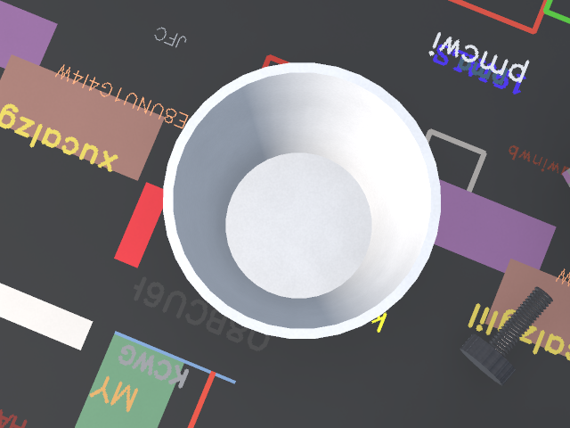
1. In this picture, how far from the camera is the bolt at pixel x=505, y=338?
~47.5 centimeters.
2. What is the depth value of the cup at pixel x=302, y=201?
~48.9 centimeters.
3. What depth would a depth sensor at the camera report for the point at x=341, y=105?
~43.4 centimeters.
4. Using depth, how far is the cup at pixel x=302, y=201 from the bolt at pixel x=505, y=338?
~8.5 centimeters.
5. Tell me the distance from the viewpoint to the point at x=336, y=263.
~48.6 centimeters.
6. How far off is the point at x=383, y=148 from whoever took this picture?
~44.2 centimeters.
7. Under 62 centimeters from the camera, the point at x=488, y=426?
Yes.
